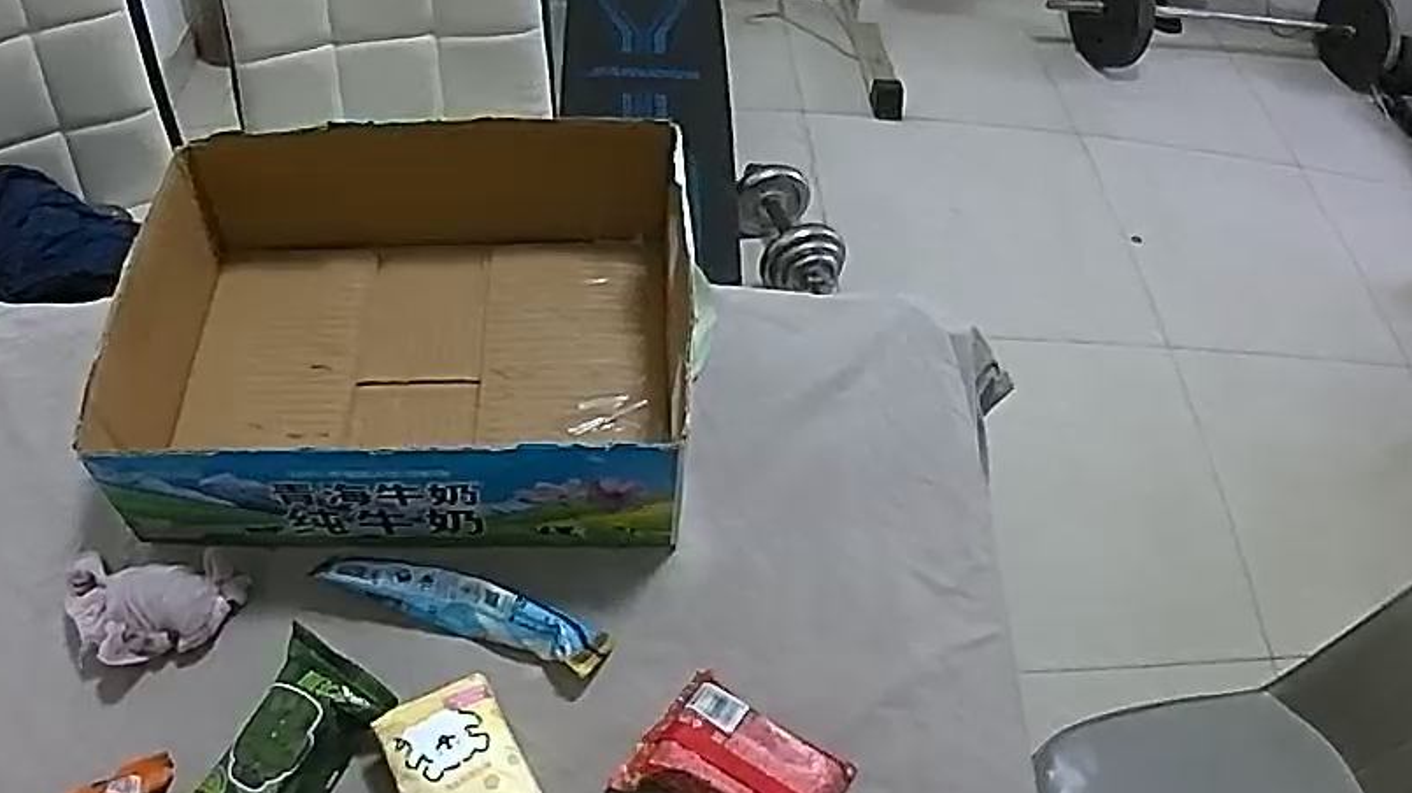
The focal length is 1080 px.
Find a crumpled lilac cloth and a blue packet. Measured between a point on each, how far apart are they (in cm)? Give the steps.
Crumpled lilac cloth: at (151, 606), depth ≈ 54.5 cm
Blue packet: at (463, 616), depth ≈ 57.7 cm
Gap in the image plane ≈ 17.1 cm
Depth gap = 57.7 - 54.5 = 3.2 cm
Distance = sqrt(gap in the image plane^2 + depth gap^2) = sqrt(17.1^2 + 3.2^2) = 17.4 cm
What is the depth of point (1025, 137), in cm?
195.3
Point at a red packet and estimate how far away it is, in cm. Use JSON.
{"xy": [735, 767], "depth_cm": 51.7}
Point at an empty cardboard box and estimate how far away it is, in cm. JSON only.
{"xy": [402, 330], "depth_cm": 68.6}
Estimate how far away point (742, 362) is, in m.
0.686
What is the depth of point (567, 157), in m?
0.664
